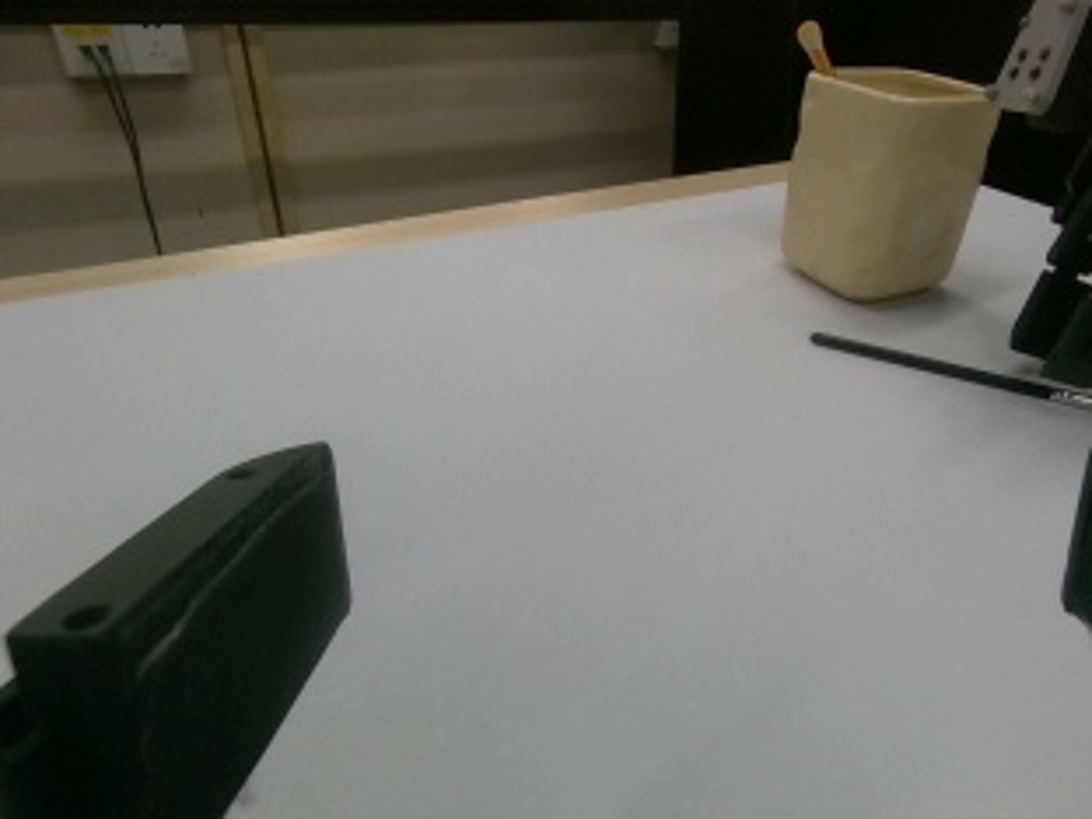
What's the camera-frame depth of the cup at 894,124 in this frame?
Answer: Looks like 36.9 cm.
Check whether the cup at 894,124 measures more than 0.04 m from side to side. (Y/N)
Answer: Y
